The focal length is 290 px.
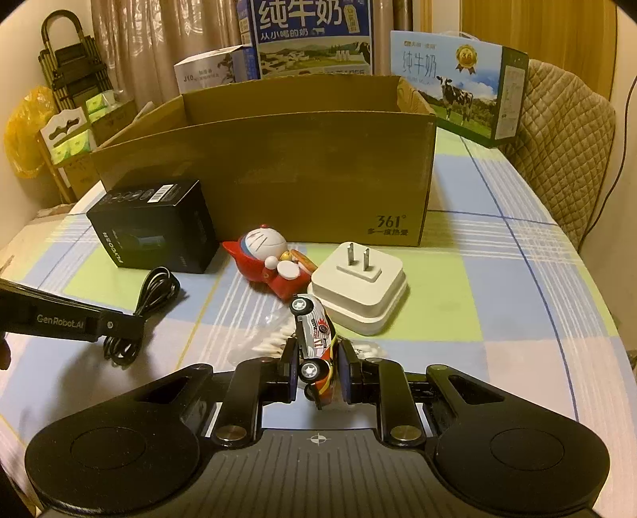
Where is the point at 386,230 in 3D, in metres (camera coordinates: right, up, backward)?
(0.062, 0.041, -0.263)

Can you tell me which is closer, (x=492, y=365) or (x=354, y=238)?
(x=492, y=365)

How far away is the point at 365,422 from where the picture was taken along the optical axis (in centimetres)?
16.3

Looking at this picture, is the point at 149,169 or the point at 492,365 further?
the point at 149,169

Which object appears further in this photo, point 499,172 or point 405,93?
point 499,172

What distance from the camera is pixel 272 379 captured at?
9.1 centimetres

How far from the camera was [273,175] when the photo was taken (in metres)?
0.234

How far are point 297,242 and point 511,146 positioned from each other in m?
0.613

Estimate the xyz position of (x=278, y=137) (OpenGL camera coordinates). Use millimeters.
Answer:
(-30, 105, -208)

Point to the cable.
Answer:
(155, 291)

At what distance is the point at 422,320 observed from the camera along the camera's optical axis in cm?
21.3

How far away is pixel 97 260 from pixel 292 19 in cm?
46.1

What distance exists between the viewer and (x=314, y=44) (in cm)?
39.0

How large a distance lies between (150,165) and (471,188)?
37.8cm

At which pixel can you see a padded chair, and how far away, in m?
(557,159), 0.542 m

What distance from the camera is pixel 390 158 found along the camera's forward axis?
21.1 cm

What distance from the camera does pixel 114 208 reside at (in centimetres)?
22.7

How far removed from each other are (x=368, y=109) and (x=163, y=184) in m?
0.284

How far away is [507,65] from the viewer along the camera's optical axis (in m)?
0.330
